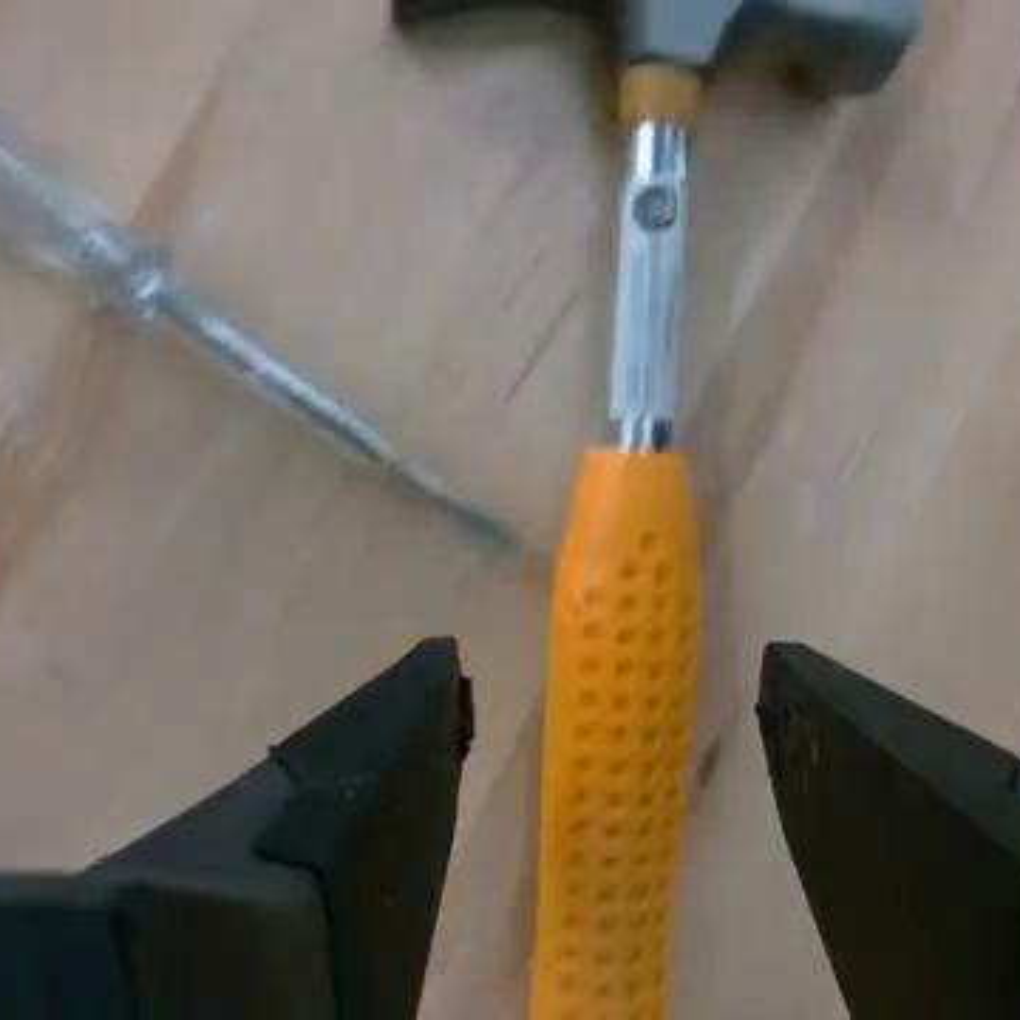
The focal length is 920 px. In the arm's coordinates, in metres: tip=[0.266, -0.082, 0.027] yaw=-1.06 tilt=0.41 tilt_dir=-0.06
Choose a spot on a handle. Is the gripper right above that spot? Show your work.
Handle: at (619, 706)
Going straight down, the gripper lands at: (561, 654)
Error right in the picture ~ 0.008 m
Error up in the picture ~ -0.008 m
Picture right, in the arm's axes = (cos(yaw), sin(yaw)) = (cos(-1.06), sin(-1.06)) = (0.489, -0.872)
Picture up, in the arm's axes = (-sin(yaw), cos(yaw)) = (0.872, 0.489)
Move = error right * picture right + error up * picture up = 0.008 * (0.489, -0.872) + (-0.008) * (0.872, 0.489) = (-0.003, -0.011) m
New position = tip + move = (0.266, -0.082) + (-0.003, -0.011) = (0.263, -0.093) m
Length of the move = sqrt((-0.003)**2 + (-0.011)**2) = 0.011 m
Lined up (within 0.02 m)? 0.011 < 0.02, so yes
